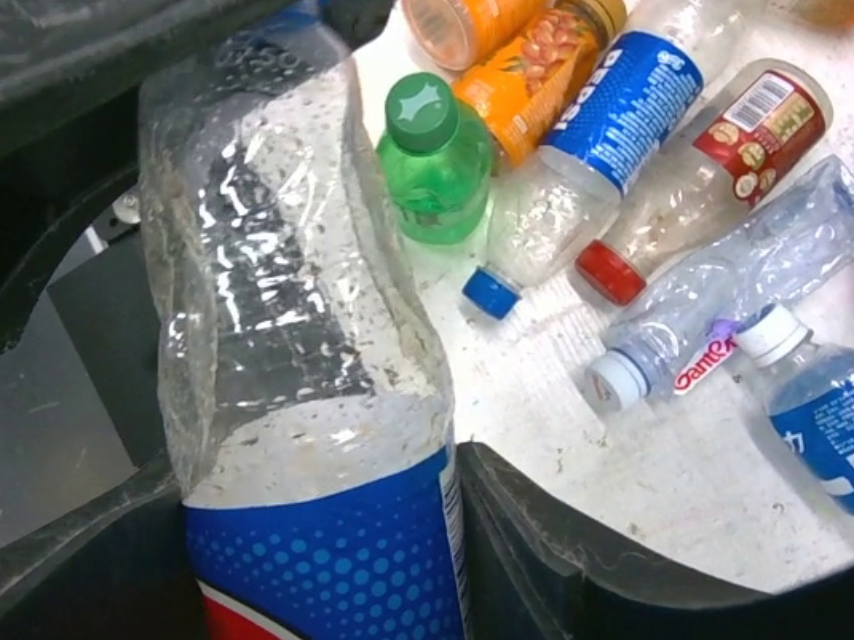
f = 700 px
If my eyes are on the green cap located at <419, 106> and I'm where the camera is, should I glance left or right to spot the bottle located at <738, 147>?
right
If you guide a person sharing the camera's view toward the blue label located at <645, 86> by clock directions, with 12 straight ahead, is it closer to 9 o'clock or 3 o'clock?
3 o'clock
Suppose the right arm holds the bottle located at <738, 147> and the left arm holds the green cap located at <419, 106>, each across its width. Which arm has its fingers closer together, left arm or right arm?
left arm
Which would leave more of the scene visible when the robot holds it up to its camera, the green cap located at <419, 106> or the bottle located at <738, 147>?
the green cap
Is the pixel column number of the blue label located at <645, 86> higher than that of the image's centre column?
yes
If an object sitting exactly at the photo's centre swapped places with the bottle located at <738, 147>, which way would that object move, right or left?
right
